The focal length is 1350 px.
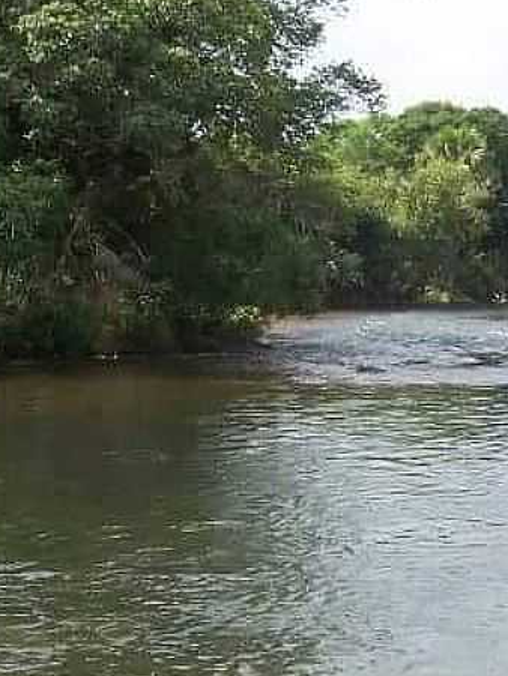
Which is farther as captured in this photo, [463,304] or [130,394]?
[463,304]

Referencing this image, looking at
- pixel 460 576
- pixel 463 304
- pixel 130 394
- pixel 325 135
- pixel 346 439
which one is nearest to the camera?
pixel 460 576

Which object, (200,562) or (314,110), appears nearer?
(200,562)

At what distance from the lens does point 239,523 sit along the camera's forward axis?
36.4ft

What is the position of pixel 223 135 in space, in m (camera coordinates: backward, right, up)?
(-24.63, -0.53, 3.61)

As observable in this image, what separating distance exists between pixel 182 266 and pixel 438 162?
2872 cm

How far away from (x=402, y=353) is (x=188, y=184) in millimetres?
5414

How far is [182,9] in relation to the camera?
2254cm

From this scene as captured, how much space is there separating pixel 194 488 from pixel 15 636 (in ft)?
14.8

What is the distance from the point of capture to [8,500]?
11971 mm

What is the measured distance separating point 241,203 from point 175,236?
57.4 inches

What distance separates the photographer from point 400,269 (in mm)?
47892

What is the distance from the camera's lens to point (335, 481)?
12.9 meters

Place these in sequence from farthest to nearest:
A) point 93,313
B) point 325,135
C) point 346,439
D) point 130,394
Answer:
point 325,135
point 93,313
point 130,394
point 346,439

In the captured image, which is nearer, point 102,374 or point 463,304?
point 102,374

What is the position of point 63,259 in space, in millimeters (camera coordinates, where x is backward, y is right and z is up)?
(-23886, -3278, 1347)

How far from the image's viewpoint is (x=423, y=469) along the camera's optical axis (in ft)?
44.1

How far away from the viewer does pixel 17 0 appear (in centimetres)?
2175

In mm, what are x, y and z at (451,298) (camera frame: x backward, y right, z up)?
(-50345, 7427, 1492)

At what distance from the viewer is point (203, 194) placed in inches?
977

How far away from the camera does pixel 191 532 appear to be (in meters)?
10.8

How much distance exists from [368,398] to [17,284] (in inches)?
266

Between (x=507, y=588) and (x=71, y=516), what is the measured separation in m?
4.03
